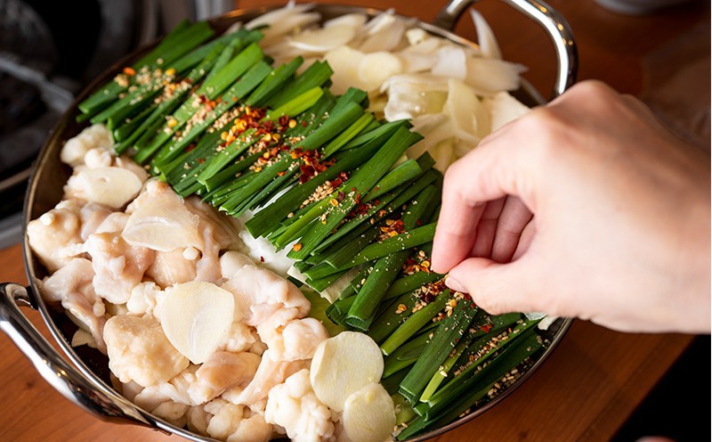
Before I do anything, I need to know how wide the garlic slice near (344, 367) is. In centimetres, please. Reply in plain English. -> 2.3 centimetres
